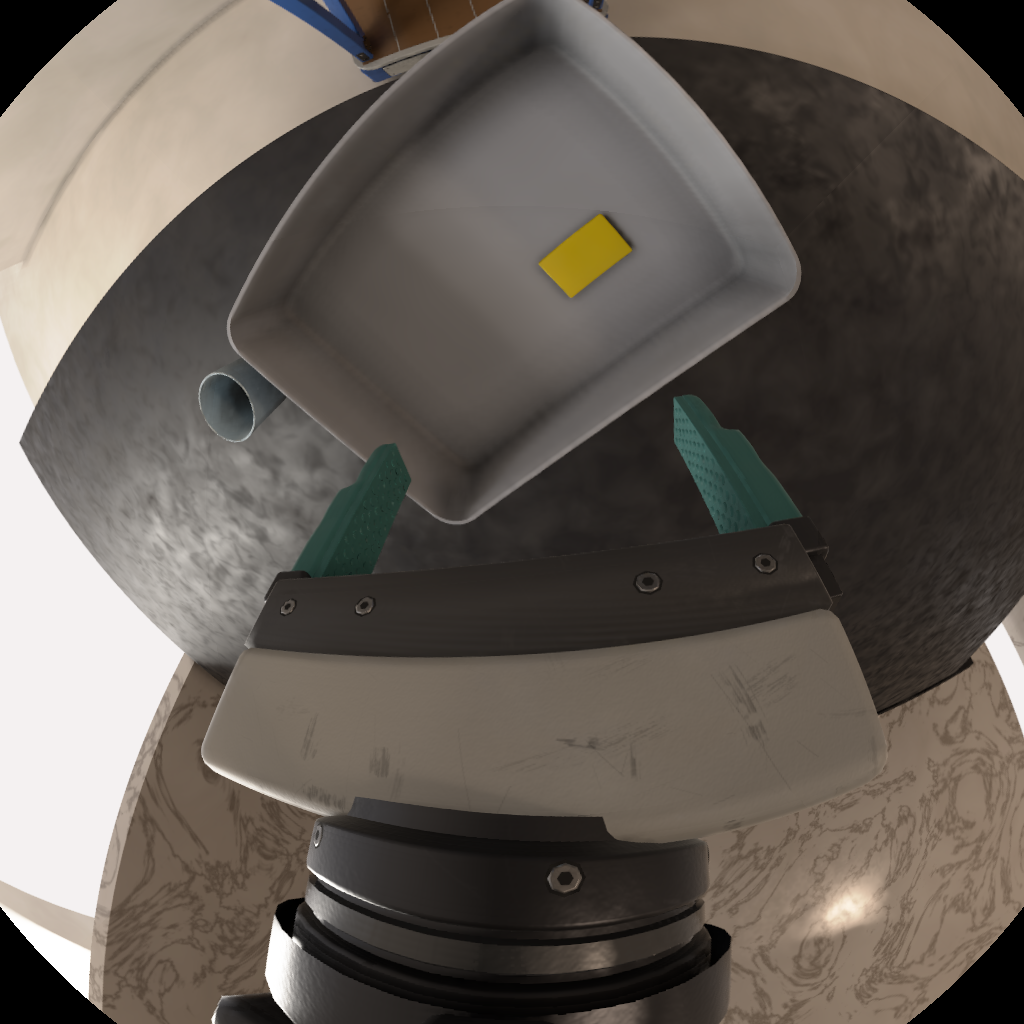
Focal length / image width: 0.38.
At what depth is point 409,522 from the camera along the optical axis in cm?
34.7

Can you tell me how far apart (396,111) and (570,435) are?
201 mm

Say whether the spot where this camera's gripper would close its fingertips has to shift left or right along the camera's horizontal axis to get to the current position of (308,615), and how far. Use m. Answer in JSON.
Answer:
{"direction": "left", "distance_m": 0.049}

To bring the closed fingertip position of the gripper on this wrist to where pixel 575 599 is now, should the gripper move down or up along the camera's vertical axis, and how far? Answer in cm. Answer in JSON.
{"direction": "down", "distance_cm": 4.2}

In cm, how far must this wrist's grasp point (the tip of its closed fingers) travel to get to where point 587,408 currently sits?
8.4

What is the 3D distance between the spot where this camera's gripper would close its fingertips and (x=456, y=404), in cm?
13.3

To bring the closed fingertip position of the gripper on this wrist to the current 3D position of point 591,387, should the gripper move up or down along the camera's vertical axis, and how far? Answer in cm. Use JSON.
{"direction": "up", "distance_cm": 5.0}

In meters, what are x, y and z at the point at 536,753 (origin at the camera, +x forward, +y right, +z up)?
(0.041, 0.003, -0.030)

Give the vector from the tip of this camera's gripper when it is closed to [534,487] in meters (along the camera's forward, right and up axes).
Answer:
(0.163, 0.010, -0.009)

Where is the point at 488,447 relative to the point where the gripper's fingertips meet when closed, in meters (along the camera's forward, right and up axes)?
(0.136, -0.026, 0.019)

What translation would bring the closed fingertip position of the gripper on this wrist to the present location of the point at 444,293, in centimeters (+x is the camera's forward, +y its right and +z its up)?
(6.5, -5.0, 10.7)

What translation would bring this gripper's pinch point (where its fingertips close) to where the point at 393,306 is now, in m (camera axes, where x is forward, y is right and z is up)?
(0.070, -0.085, 0.104)

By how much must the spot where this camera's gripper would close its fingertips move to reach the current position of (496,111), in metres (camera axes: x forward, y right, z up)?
(-0.013, -0.017, 0.197)

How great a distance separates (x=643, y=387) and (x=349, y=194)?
0.202 metres

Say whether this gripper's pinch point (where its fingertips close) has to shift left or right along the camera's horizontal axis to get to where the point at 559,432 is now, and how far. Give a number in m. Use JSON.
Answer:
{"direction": "right", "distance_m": 0.020}

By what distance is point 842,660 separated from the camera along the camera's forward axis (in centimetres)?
3.7

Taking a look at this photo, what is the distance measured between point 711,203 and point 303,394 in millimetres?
269

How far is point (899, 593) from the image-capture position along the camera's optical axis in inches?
15.16

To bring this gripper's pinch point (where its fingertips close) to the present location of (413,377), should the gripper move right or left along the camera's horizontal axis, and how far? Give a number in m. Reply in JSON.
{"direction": "left", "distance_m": 0.076}

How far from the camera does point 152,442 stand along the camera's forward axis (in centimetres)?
30.1
